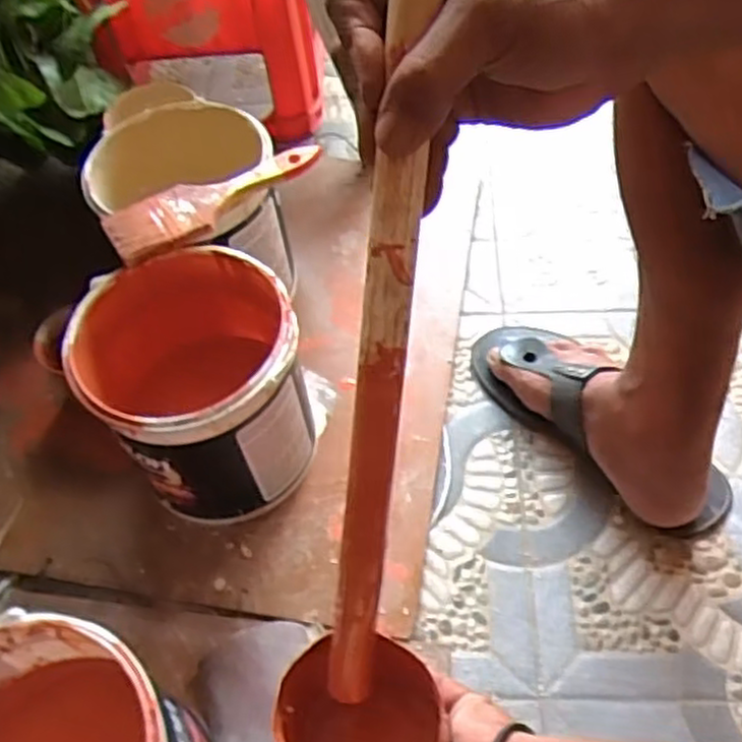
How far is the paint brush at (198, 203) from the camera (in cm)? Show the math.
Opposite edges: (111, 243), (321, 153)
True span across the line of sight ≈ 20.3 cm
Span in pixels = √((321 − 111)² + (243 − 153)²) = 228 px
Focal length ≈ 760 px
Distance = focal length × true span ÷ span in pixels = 760 × 20.3 ÷ 228 = 67.7 cm
